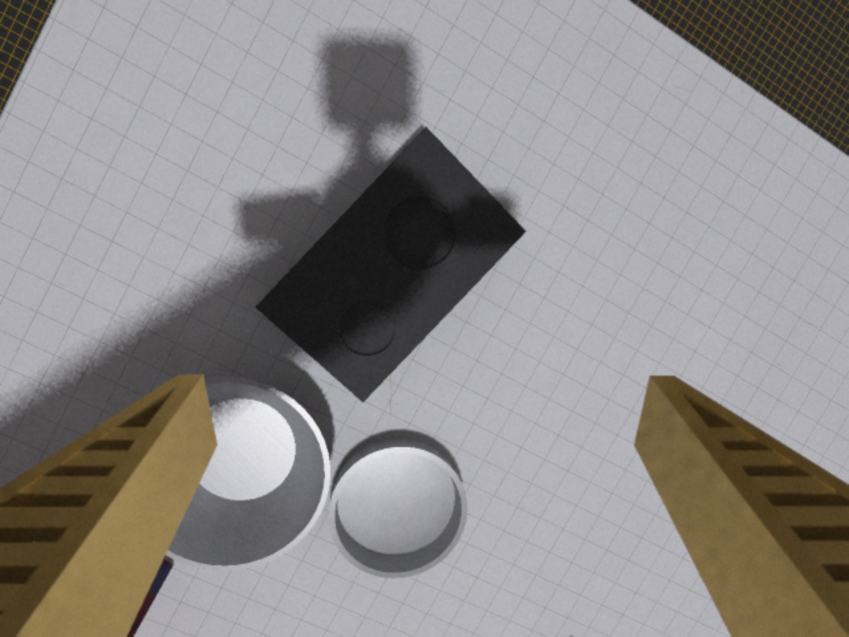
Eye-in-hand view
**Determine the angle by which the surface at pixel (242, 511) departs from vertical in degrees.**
37 degrees

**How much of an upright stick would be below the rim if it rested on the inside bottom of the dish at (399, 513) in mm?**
17mm

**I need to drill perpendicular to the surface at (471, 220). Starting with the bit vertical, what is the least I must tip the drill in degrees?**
0 degrees

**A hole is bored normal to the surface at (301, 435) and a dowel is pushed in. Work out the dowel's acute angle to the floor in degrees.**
34 degrees

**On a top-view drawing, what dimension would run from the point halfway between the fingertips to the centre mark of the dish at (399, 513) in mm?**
132mm

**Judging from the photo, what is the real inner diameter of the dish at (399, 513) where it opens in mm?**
77mm

